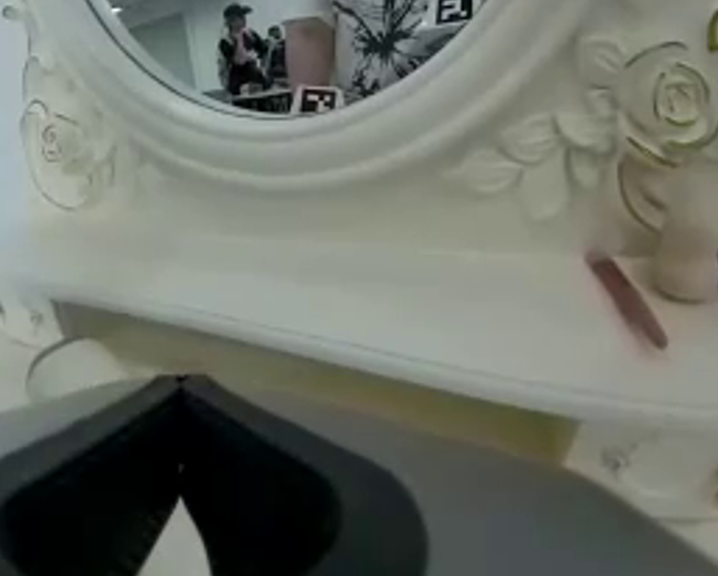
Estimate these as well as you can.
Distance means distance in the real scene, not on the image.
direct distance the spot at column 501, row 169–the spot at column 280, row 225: 16.3cm.
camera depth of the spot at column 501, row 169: 27.6cm.
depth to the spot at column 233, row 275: 30.9cm.
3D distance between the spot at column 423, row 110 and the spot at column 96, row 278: 27.2cm.
